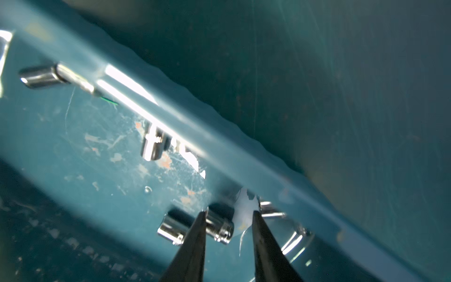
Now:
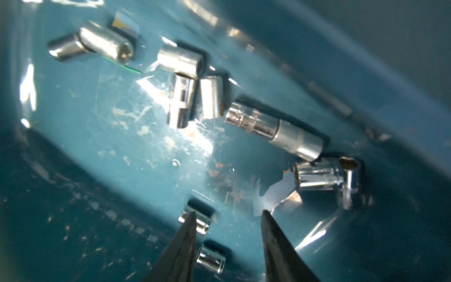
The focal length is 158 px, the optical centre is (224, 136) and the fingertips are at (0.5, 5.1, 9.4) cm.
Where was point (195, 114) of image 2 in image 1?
[170, 145]
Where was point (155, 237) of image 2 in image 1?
[120, 266]
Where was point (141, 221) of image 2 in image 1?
[106, 249]
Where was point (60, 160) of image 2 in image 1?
[18, 184]
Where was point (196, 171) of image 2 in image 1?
[168, 198]
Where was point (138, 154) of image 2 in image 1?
[109, 180]
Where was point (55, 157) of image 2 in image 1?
[12, 181]
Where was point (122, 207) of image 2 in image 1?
[86, 234]
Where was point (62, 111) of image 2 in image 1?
[28, 134]
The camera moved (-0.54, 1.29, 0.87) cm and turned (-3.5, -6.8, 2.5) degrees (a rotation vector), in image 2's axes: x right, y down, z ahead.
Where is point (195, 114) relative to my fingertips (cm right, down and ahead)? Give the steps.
Match in image 1: (170, 145)
Lens distortion: small, but non-square pixels can throw off triangulation
Estimated depth: about 9.3 cm
Right of the camera = (x - centre x) * depth / focal length = (195 - 224) * 9.3 / 158 = -1.7 cm
Down from the camera = (y - centre y) * depth / focal length = (114 - 136) * 9.3 / 158 = -1.3 cm
Offset = (right, down, depth) - fingertips = (-1.7, -1.3, 9.3) - (0.5, 5.1, 9.4) = (-2.2, -6.4, -0.1) cm
Between the fingers? no
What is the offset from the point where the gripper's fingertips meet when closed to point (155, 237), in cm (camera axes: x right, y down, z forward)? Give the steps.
Match in image 1: (120, 266)
Lens distortion: small, but non-square pixels can throw off triangulation
Estimated depth: about 11.4 cm
Right of the camera: about -5.0 cm
Down from the camera: about 6.8 cm
Offset = (right, down, depth) - fingertips = (-5.0, 6.8, 11.4) - (0.5, 5.1, 9.4) = (-5.5, 1.7, 2.0) cm
Between the fingers? no
